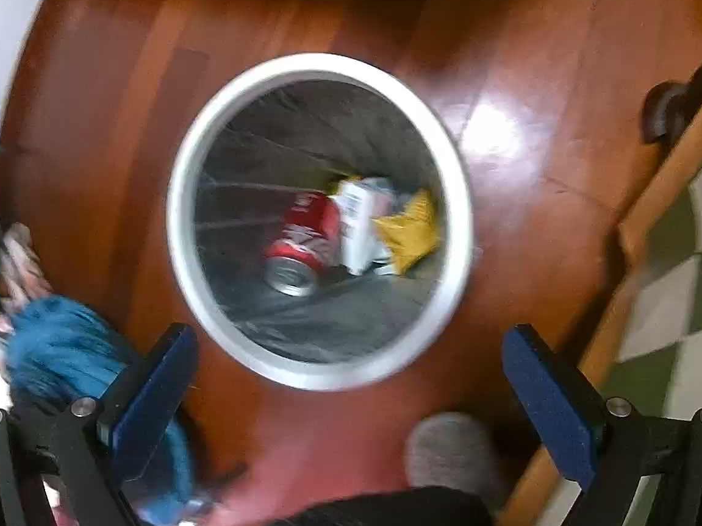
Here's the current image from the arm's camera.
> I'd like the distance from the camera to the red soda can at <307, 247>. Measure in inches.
14.4 in.
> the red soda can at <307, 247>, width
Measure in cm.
6.2 cm.
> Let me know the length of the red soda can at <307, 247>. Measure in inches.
4.6 in.
